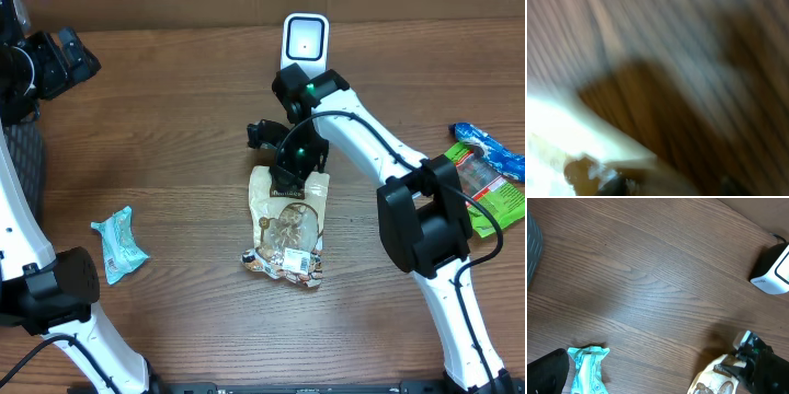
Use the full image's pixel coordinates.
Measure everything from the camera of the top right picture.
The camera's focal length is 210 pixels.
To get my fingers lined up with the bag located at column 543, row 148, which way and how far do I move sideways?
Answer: left: 72 mm
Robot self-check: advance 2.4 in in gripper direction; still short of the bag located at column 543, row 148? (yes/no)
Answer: no
